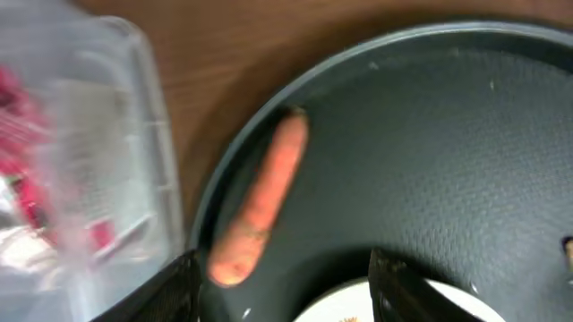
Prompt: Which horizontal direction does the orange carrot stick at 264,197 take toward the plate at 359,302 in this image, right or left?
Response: Right.

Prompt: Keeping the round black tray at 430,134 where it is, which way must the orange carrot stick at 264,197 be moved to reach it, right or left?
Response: Right.

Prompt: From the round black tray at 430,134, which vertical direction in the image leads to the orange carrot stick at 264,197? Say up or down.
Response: Down.

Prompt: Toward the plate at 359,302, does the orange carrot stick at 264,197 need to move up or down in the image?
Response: Down.

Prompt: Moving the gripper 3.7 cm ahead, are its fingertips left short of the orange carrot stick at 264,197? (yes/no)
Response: Yes.

